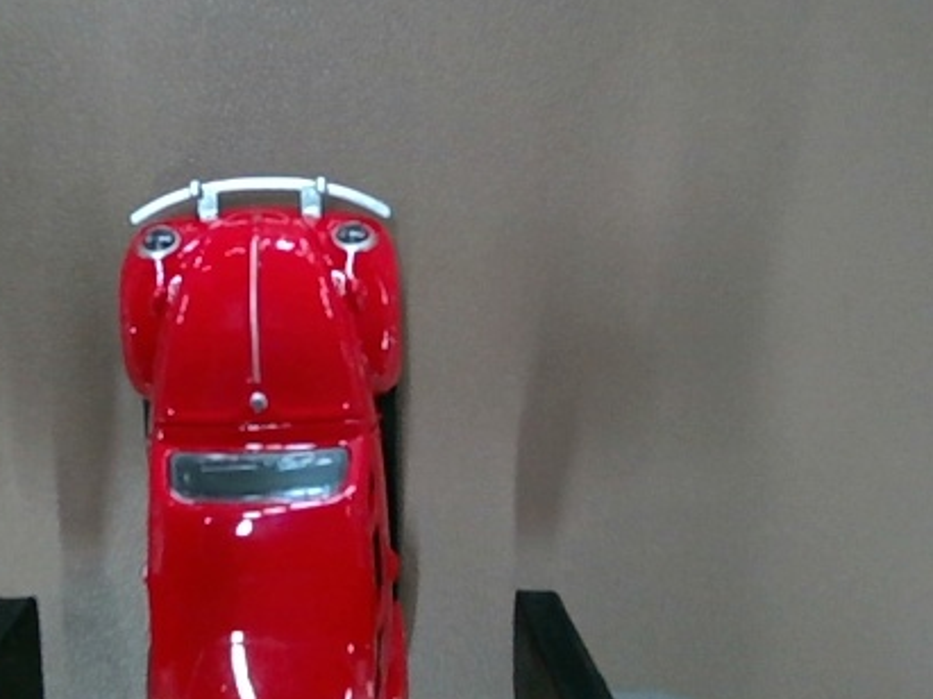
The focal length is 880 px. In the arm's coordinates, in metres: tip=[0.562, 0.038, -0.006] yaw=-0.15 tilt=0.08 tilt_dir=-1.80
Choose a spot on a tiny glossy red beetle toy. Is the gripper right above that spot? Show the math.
Tiny glossy red beetle toy: pixel (262, 516)
Where the gripper would land: (280, 619)
Gap right in the picture ≈ 0.000 m
Gap up in the picture ≈ 0.033 m
Picture right, in the arm's axes = (cos(yaw), sin(yaw)) = (cos(-0.15), sin(-0.15)) = (0.989, -0.149)
Picture up, in the arm's axes = (-sin(yaw), cos(yaw)) = (0.149, 0.989)
Move = gap right · picture right + gap up · picture up = 0.000 · (0.989, -0.149) + 0.033 · (0.149, 0.989) = (0.005, 0.033) m
New position = tip + move = (0.562, 0.038) + (0.005, 0.033) = (0.567, 0.071) m
Distance to move = √(0.005² + 0.033²) = 0.033 m
Lined up (within 0.02 m)? 0.033 ≥ 0.02, so no
